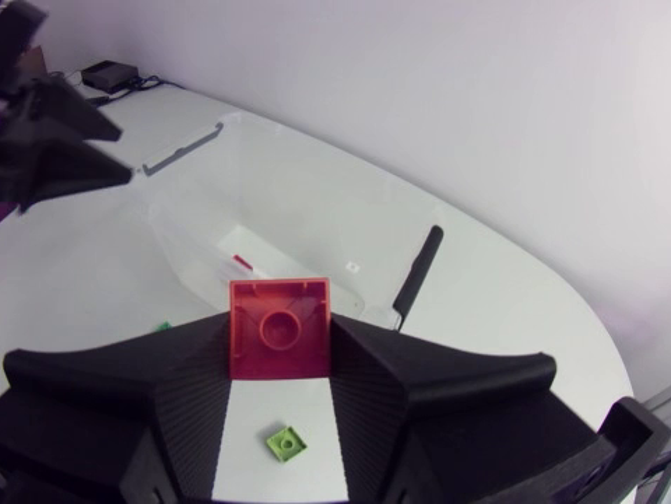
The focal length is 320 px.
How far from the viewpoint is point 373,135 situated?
24.42 inches

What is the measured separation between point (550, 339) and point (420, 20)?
0.580 metres

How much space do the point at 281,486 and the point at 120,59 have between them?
4.270ft

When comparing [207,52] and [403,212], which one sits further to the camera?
[207,52]

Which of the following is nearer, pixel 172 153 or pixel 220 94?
pixel 172 153

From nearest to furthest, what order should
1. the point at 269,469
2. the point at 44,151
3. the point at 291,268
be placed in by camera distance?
the point at 44,151, the point at 269,469, the point at 291,268

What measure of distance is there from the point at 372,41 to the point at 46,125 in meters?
0.538

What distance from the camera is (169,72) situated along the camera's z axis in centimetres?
74.7

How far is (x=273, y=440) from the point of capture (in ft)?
0.927

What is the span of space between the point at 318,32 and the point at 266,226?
0.400 meters

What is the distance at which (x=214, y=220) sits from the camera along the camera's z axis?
16.49 inches

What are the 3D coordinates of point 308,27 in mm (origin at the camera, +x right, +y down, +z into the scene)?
(-37, -437, 510)

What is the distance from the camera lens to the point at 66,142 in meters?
0.120

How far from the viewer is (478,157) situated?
539mm

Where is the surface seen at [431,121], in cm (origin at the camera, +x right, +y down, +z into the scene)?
(18.6, -23.8, 54.0)

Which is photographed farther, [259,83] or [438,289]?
[259,83]

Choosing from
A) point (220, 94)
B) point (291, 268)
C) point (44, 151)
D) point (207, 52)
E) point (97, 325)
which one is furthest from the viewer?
point (220, 94)

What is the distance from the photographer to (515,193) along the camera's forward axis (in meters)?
0.542

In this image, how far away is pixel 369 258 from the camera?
15.31 inches

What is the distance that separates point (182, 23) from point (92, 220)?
0.589 m

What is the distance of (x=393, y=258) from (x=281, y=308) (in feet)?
0.929

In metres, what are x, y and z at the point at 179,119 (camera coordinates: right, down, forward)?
(-0.362, -0.315, 0.641)

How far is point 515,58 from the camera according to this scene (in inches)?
15.08
